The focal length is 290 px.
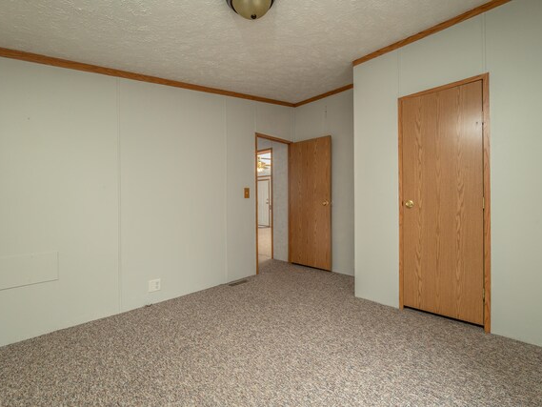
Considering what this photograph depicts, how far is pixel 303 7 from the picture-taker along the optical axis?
2123 mm

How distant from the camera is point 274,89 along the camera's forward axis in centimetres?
392

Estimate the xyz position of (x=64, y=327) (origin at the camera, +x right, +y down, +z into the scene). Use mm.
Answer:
(-1916, 1151, 2738)

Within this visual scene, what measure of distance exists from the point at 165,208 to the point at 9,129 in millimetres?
1492

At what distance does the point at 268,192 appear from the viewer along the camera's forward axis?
36.4 feet

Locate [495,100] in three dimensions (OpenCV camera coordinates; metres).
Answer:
(1.78, -0.81, 2.20)

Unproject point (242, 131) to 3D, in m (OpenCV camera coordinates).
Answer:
(-0.40, -1.03, 4.11)

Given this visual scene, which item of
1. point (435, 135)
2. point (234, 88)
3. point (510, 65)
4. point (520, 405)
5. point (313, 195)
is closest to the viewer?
point (520, 405)

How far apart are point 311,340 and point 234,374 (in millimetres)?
695

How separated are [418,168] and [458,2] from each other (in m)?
1.32

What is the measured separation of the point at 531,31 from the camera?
204cm

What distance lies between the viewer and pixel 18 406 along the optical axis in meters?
1.71

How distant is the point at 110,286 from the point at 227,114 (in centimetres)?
250

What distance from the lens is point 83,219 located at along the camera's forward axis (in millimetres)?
2869

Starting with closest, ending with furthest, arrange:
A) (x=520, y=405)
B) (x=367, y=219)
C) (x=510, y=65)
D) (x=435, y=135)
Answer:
(x=520, y=405) → (x=510, y=65) → (x=435, y=135) → (x=367, y=219)

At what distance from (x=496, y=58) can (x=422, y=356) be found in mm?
2351

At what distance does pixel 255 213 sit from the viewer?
434 cm

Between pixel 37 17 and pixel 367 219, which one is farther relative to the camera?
pixel 367 219

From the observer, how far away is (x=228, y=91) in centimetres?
390

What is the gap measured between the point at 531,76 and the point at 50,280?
14.1 feet

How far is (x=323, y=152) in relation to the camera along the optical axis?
4.31 metres

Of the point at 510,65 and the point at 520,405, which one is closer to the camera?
the point at 520,405

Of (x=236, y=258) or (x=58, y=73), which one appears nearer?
(x=58, y=73)
